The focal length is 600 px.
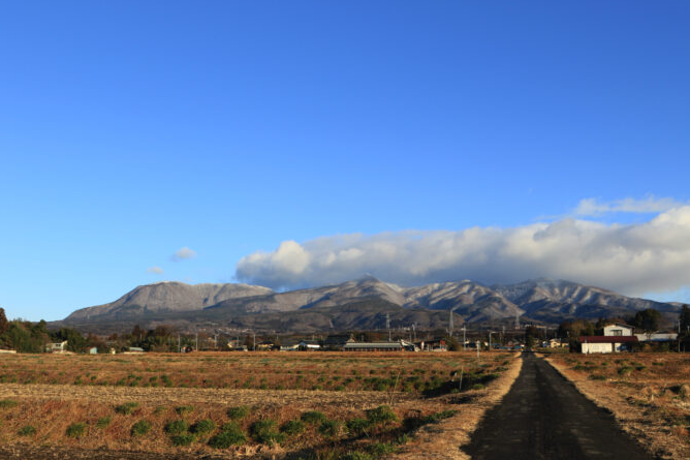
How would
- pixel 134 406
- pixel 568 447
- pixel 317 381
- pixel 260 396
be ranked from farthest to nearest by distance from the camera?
pixel 317 381 > pixel 260 396 > pixel 134 406 > pixel 568 447

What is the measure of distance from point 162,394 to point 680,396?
132ft

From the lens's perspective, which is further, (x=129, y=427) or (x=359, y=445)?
(x=129, y=427)

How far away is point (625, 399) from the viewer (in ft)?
133

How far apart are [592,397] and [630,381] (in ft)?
66.3

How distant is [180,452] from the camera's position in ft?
88.9

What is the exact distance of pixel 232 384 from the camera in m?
60.7

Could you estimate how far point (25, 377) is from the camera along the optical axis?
2671 inches

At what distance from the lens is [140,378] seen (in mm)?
65366

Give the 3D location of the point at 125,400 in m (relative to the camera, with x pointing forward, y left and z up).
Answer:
(42.01, 15.45, -12.00)

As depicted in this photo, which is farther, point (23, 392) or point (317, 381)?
point (317, 381)

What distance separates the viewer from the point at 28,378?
67154mm

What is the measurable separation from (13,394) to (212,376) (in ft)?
71.2

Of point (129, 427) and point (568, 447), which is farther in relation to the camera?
point (129, 427)

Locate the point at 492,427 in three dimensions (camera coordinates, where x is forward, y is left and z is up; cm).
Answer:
(2712, -668, -896)

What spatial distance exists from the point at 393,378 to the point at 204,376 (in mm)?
20781

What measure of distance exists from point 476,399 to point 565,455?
19.2 meters

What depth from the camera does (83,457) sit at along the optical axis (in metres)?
26.0

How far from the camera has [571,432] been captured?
84.9 ft

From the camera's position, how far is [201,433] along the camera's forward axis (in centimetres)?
2887

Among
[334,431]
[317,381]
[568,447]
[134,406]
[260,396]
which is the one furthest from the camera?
[317,381]

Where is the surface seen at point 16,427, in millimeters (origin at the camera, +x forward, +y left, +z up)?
(31917, 17596, -10560)

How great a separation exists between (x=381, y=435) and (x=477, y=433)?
14.8 ft
